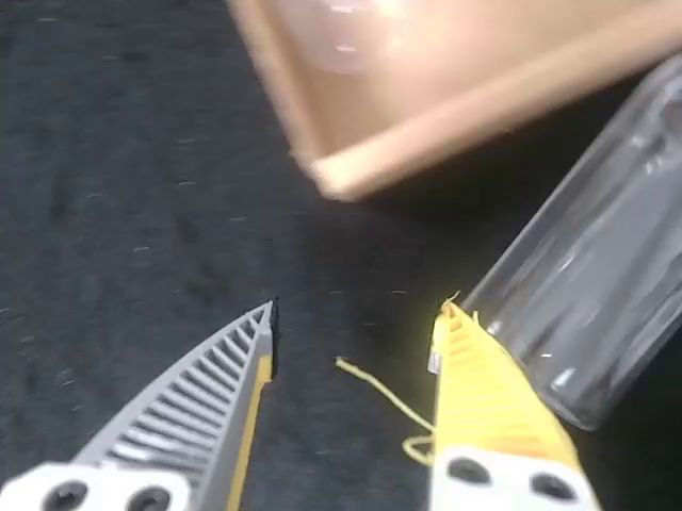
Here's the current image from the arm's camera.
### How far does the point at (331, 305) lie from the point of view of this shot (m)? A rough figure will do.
~0.15 m

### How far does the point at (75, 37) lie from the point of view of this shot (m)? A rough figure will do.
~0.17 m

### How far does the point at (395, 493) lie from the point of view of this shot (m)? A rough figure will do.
~0.15 m

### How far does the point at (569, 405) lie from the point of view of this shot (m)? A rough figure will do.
~0.14 m

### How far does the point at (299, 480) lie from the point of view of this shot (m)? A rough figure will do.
~0.15 m

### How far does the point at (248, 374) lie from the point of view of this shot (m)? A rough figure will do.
~0.10 m

